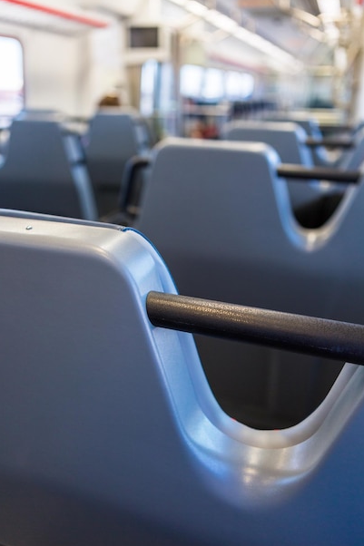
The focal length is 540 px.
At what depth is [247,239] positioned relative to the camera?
4.69 feet

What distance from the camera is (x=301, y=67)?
18933 millimetres

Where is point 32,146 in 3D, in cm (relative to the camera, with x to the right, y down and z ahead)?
(-71, -60, 256)

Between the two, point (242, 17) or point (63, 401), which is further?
point (242, 17)

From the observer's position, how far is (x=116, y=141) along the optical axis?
3.58 m

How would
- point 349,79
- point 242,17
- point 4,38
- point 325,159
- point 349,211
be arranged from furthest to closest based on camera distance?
point 242,17
point 349,79
point 4,38
point 325,159
point 349,211

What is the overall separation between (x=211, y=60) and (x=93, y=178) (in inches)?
405

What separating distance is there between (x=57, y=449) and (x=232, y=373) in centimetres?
91

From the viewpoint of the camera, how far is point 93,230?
0.62m

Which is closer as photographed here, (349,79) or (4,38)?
(4,38)

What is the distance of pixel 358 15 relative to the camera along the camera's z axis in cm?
509

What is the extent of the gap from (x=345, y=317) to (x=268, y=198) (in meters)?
0.38

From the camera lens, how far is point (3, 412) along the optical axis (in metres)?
0.69

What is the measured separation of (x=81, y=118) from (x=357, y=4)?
7.71 ft

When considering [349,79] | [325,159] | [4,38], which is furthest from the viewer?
[349,79]

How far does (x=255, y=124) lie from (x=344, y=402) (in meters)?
2.35

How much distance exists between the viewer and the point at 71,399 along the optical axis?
65cm

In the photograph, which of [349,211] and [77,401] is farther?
[349,211]

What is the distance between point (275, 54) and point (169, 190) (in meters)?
18.0

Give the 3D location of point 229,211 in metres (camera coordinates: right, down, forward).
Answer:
(0.12, -0.16, 1.41)

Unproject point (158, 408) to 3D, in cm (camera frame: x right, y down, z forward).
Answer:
(-3, 16, 63)

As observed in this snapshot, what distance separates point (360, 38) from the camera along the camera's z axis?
194 inches

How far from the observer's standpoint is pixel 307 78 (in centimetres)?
1244
